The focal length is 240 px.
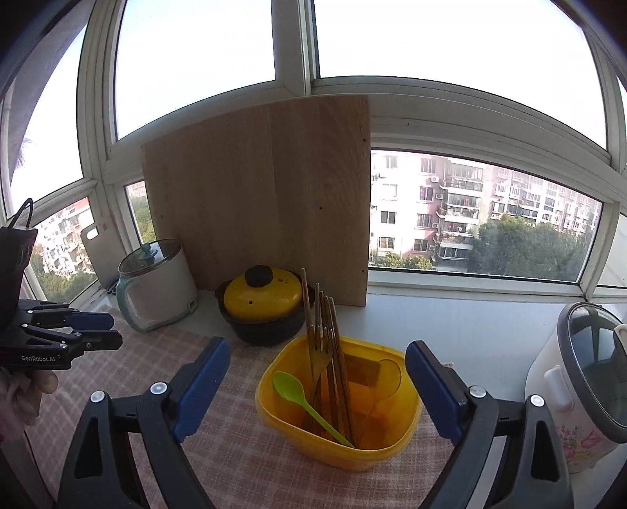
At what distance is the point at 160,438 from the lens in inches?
1.79

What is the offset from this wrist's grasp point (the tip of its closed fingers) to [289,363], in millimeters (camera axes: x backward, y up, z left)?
(-111, -59, 29)

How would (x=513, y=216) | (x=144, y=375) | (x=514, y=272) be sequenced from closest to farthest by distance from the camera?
(x=144, y=375)
(x=513, y=216)
(x=514, y=272)

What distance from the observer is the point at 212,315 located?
0.505 metres

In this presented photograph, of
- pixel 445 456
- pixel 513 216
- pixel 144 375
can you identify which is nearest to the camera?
pixel 445 456

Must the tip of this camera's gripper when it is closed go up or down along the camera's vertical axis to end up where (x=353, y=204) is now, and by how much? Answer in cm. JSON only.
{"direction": "up", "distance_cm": 15.6}

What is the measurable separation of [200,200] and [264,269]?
0.768 feet

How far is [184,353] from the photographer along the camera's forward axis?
1.325 ft

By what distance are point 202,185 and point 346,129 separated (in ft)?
1.036

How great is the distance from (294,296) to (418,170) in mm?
357

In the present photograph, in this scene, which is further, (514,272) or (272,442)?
(514,272)

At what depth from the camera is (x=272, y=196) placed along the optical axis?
0.436 metres

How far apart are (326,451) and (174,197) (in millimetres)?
575

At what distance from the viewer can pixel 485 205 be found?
432 mm

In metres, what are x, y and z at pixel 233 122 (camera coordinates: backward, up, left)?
(-0.378, 0.288, 0.158)

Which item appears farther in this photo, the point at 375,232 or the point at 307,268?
the point at 375,232

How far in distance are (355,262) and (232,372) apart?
1.000 ft

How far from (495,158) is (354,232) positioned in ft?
1.129

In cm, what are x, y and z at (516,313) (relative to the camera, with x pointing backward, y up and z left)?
(-42.2, -9.9, -48.1)

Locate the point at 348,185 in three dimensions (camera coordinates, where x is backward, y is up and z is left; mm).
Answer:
(-396, 151, -57)

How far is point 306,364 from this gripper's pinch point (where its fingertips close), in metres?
0.146

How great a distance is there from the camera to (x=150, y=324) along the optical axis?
44.3 cm

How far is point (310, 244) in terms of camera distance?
46.7 cm

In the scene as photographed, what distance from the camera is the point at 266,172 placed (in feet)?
1.363

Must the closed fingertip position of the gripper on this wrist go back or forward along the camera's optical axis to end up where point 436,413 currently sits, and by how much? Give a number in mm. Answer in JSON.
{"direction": "back", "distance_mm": 57}

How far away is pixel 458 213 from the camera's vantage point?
18.22 inches

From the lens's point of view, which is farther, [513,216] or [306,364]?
[513,216]
